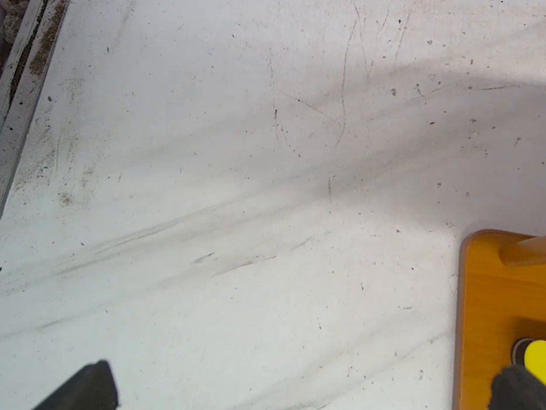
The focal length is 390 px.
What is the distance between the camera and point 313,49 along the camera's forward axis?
12.66 inches

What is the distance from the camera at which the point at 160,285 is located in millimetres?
304

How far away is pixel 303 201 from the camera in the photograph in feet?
0.983

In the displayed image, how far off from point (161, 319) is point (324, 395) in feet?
0.409

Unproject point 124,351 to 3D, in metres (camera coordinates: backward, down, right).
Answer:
(-0.299, 0.095, -0.103)

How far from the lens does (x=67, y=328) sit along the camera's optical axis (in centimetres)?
30.8

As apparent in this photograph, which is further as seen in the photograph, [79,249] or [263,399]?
[79,249]

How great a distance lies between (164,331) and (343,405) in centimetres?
13.3

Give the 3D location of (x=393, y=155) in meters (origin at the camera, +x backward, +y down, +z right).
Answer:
(-0.296, -0.037, 0.095)

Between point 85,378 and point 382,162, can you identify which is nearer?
point 85,378

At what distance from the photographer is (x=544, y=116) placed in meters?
0.284

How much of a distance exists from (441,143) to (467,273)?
0.305 ft

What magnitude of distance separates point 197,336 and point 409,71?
250mm

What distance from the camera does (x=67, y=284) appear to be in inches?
12.38

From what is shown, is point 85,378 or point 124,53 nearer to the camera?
point 85,378

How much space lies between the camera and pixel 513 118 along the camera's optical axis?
0.287 m

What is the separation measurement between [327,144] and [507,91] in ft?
0.494

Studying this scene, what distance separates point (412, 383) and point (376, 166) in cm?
14.3

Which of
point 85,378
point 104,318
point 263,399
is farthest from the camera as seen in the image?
point 104,318

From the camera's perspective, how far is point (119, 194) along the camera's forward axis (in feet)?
1.056

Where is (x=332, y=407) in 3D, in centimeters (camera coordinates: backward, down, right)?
(-27.2, 12.5, 4.1)

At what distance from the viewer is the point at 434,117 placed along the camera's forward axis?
11.66 inches

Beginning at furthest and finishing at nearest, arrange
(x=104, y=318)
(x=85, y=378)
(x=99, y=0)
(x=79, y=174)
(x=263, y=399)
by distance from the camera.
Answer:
(x=99, y=0)
(x=79, y=174)
(x=104, y=318)
(x=263, y=399)
(x=85, y=378)
